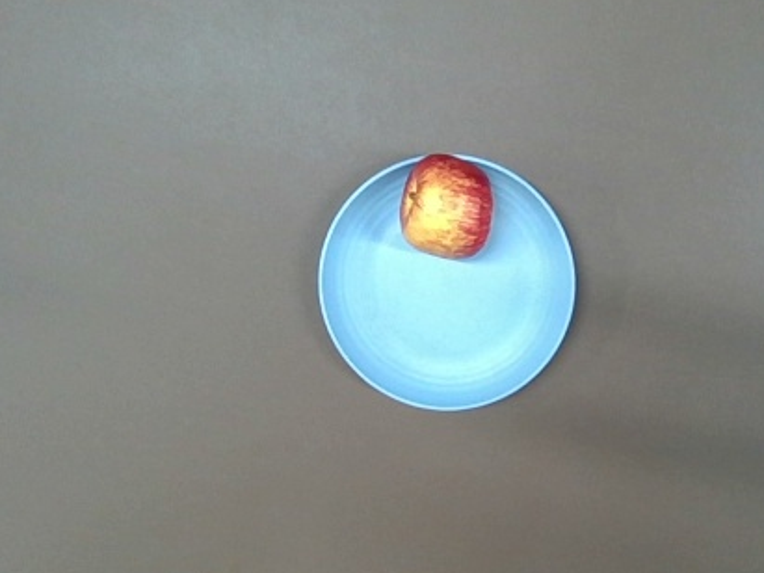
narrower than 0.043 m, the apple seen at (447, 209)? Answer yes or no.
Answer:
No
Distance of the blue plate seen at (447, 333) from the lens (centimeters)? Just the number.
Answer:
59.2
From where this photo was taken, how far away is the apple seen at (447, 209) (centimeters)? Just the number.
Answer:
51.0
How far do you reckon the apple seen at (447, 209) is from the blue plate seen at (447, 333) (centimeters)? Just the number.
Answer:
11.9
